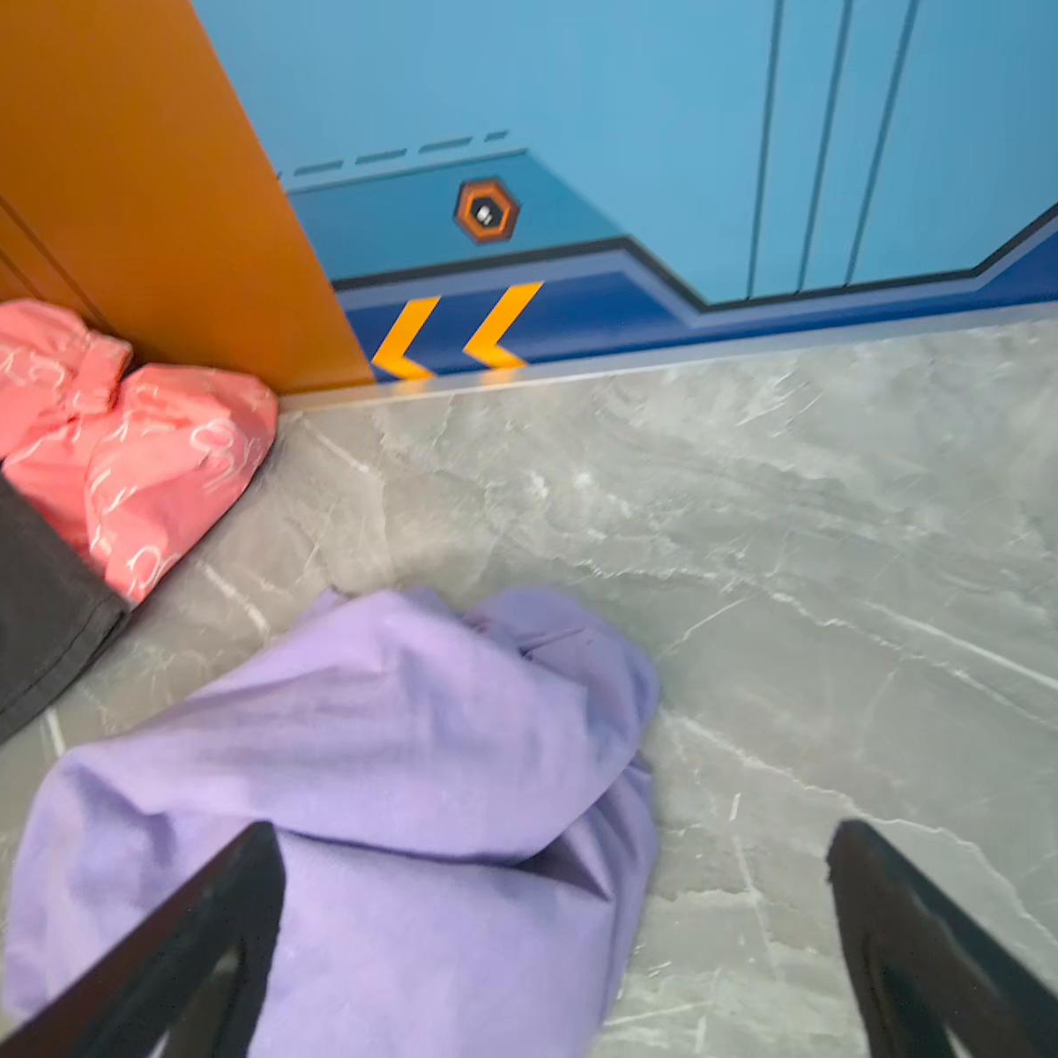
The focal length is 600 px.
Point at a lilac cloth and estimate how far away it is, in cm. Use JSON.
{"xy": [430, 740], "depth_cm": 24.8}
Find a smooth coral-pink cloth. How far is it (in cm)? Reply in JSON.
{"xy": [130, 457], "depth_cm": 38.8}
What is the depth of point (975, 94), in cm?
36.0
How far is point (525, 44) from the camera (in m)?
0.348
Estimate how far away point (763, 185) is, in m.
0.404
